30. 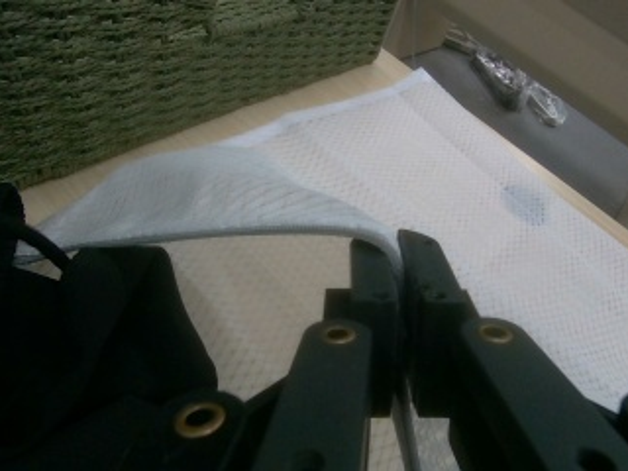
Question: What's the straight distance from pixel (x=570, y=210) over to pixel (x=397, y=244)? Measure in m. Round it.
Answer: 0.35 metres

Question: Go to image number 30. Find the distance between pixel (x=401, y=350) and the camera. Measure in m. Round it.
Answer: 0.08 metres

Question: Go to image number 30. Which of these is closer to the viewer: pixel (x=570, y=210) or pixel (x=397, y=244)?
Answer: pixel (x=397, y=244)

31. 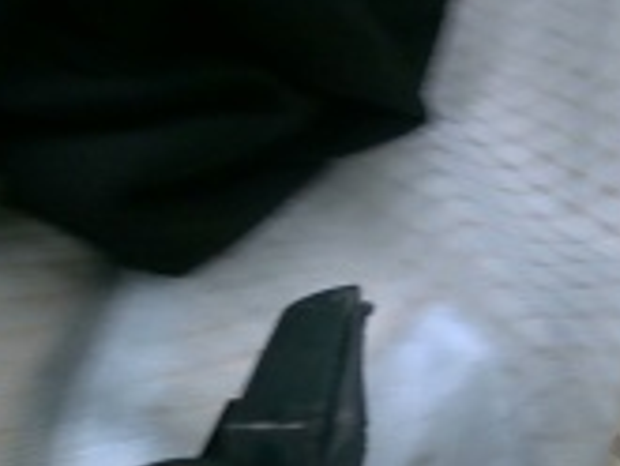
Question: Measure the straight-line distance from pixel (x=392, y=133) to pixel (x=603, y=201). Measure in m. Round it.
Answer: 0.04 metres

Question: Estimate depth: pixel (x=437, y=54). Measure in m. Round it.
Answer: 0.16 metres

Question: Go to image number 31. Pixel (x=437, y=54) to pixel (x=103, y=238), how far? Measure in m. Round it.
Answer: 0.07 metres

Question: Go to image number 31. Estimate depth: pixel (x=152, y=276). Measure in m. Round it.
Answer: 0.14 metres

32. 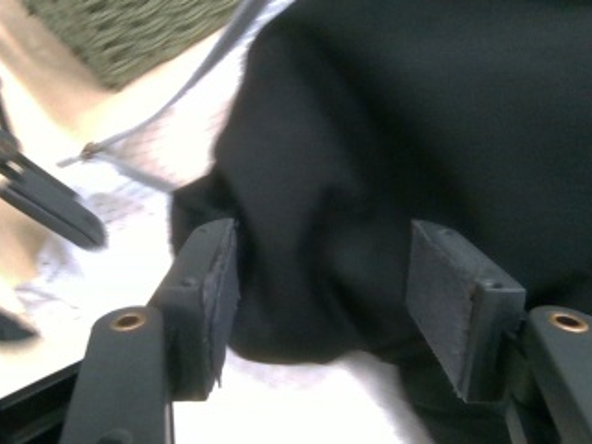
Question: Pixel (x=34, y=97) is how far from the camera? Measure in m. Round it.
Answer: 0.22 metres

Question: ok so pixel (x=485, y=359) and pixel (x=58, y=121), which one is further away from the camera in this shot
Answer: pixel (x=58, y=121)

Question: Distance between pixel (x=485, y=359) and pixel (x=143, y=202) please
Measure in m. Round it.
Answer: 0.16 metres

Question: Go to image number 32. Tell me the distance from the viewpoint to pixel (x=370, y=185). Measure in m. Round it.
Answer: 0.16 metres

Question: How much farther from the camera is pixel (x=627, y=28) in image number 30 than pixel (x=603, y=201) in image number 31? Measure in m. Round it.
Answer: 1.11 metres

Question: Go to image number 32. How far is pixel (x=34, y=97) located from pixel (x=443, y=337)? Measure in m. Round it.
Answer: 0.25 metres

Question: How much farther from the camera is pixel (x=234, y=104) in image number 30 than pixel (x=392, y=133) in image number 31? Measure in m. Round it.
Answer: 0.19 metres

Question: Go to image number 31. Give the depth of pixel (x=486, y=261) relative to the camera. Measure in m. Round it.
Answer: 0.14 metres

